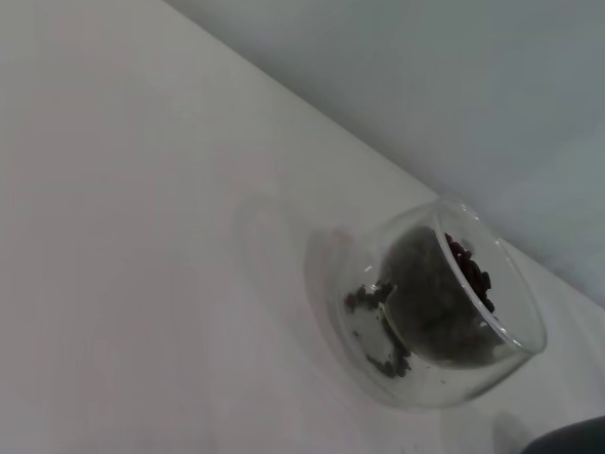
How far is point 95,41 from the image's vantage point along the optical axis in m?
0.298

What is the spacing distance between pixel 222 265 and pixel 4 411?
0.395 ft

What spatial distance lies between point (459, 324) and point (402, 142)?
0.261m

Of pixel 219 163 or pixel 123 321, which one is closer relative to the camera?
pixel 123 321

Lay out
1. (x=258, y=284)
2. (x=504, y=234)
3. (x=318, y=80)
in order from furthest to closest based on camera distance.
(x=504, y=234) > (x=318, y=80) > (x=258, y=284)

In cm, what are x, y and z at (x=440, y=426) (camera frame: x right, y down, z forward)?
(7.5, 10.9, 34.4)

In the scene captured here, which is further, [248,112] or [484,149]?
[484,149]

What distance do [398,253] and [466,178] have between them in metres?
0.285

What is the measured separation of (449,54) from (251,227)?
0.748ft

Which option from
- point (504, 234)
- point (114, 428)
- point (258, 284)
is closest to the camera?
point (114, 428)

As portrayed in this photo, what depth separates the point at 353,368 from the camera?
0.312 m

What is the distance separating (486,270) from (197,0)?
237 millimetres

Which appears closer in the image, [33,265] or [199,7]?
[33,265]

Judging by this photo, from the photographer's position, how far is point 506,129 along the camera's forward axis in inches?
20.45

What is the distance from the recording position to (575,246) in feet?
2.201

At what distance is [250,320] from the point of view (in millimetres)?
272

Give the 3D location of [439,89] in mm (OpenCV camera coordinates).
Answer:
(103, -104, 475)

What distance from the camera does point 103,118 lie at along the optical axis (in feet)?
0.889

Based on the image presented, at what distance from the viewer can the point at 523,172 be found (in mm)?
565

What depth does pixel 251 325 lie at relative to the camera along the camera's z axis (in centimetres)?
27.0

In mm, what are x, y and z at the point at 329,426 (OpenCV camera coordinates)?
(11, 87, 273)

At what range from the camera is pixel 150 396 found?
21.1 centimetres

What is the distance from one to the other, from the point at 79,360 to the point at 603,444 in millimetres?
274
